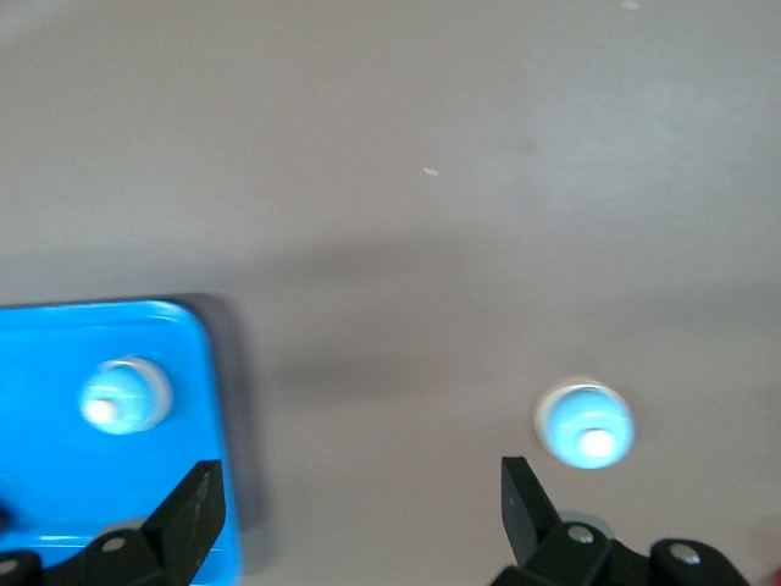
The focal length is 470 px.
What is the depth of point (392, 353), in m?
0.375
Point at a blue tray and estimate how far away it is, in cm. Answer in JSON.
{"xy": [75, 330], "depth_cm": 40.8}
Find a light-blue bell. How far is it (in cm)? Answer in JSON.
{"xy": [585, 425], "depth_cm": 32.7}
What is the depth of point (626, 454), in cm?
36.4
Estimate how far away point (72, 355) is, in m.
0.413
